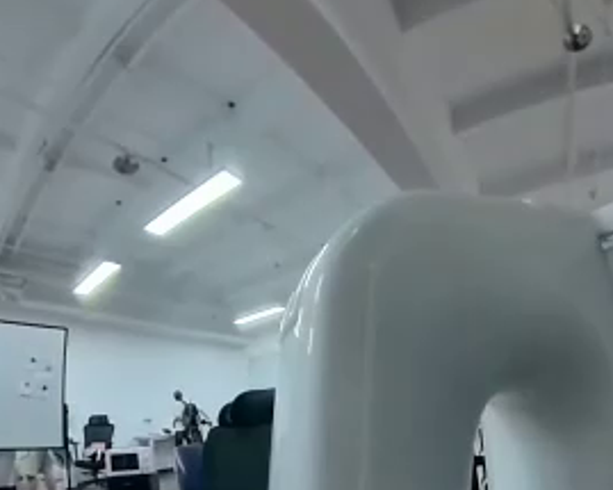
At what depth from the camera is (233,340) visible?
693.5 centimetres

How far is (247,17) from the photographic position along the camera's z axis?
1.092 metres

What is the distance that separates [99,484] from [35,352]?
3.776 m

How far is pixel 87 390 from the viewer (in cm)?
492.5

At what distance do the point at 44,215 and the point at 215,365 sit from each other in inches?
161.50

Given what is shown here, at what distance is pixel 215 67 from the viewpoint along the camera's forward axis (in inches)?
113.28

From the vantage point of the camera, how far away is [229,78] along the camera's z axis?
2.999m

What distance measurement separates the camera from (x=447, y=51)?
2.872 meters

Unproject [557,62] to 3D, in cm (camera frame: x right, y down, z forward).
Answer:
(232.7, -190.5, 280.6)

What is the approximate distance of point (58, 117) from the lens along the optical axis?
2807mm

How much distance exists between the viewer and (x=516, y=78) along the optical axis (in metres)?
3.054

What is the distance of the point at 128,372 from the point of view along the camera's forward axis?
215.90 inches

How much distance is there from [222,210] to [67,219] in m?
2.135

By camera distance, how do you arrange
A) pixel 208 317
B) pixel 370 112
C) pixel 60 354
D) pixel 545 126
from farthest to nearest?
pixel 208 317
pixel 545 126
pixel 60 354
pixel 370 112

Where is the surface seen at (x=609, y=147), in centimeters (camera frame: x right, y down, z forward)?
(390.8, -153.0, 367.0)

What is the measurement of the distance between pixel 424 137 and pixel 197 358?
5.930m

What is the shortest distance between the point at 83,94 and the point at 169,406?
5.222m

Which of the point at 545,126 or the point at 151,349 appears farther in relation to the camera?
the point at 151,349

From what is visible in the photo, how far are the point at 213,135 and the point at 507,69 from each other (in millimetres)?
2951

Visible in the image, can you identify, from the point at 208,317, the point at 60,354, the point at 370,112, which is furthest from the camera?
the point at 208,317

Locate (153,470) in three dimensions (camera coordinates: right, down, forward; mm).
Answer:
(-1600, 2165, 2835)

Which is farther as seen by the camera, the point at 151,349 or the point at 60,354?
the point at 151,349

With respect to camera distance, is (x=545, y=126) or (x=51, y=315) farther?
(x=51, y=315)
